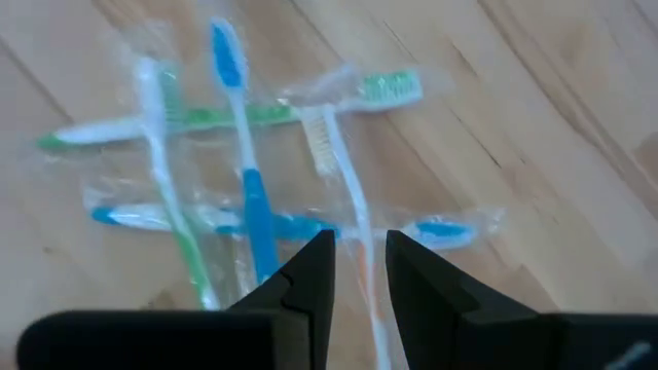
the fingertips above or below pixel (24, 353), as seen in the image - above
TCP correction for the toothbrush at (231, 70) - 5.2cm to the left; 5.3cm up
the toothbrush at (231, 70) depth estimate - 14.0cm
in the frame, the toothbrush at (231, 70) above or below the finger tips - above
